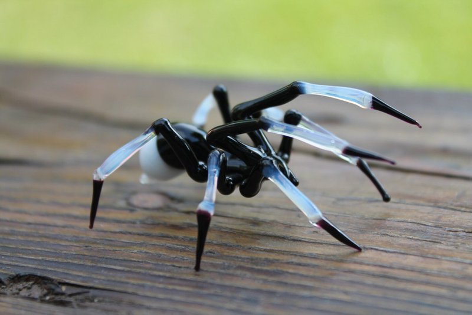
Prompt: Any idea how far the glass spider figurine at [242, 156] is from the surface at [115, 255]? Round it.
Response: 3 centimetres

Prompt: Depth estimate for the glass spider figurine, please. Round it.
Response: 16 centimetres

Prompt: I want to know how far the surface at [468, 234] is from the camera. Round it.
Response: 15 centimetres

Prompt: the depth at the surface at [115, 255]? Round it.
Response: 15 centimetres

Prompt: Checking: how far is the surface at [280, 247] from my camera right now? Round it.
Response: 15 centimetres

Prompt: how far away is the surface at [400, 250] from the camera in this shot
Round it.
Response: 14 centimetres

